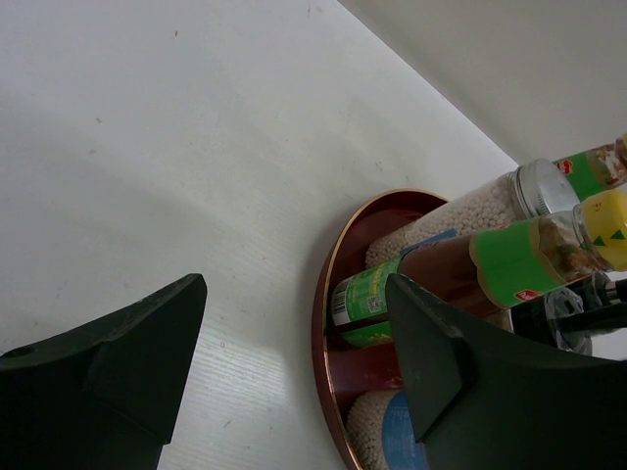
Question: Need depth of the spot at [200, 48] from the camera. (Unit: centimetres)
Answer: Maybe 31.3 centimetres.

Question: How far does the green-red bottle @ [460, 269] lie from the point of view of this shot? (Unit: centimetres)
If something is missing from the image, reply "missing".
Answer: Close to 19.1 centimetres.

